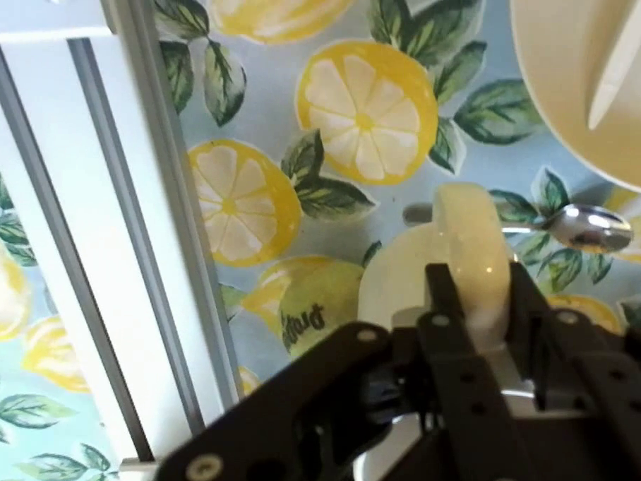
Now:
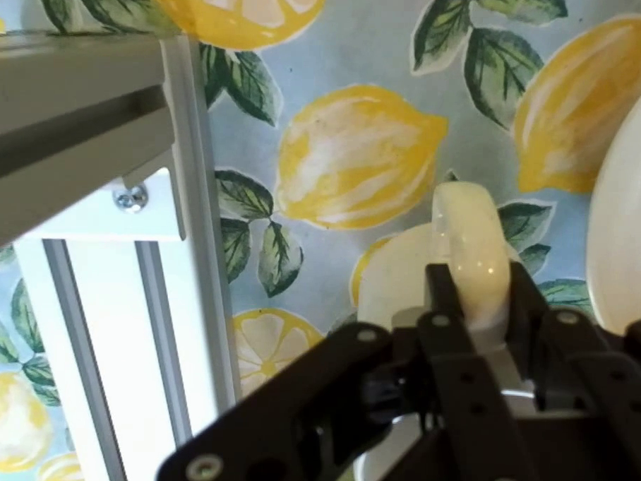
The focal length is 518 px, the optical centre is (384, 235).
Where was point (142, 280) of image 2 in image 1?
[82, 88]
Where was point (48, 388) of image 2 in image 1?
[21, 247]
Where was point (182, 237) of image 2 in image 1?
[112, 30]
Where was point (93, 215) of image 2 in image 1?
[20, 7]
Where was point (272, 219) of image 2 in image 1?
[210, 37]
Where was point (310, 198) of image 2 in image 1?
[245, 9]
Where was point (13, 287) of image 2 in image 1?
out of view
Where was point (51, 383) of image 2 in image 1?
[24, 241]
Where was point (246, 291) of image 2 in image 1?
[196, 121]
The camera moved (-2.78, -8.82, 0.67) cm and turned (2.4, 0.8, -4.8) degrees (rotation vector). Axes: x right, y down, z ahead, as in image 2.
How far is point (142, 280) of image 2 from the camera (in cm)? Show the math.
Same point in image 1: (82, 88)
Lens distortion: small
Without the rotation = (82, 88) rotated by (-2.4, -0.8, 4.8) degrees = (88, 85)
Parallax in y = 85 − 280 = -195 px
Pixels from centre = 85 − 235 = -150 px
Depth = (focal length × move down − pixels from centre × move ahead) / parallax = (518 × (-8.82) − (-150) × 0.67) / (-195) = (-4568.76 − (-100.5)) / (-195) = -4468.26 / (-195) = 22.9 cm
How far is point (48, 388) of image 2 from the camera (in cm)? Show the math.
Same point in image 1: (21, 247)
Lens distortion: small
Without the rotation = (21, 247) rotated by (-2.4, -0.8, 4.8) degrees = (9, 238)
Parallax in y = 238 − 388 = -150 px
Pixels from centre = 238 − 235 = 3 px
Depth = (focal length × move down − pixels from centre × move ahead) / parallax = (518 × (-8.82) − 3 × 0.67) / (-150) = (-4568.76 − 2.01) / (-150) = -4570.77 / (-150) = 30.5 cm
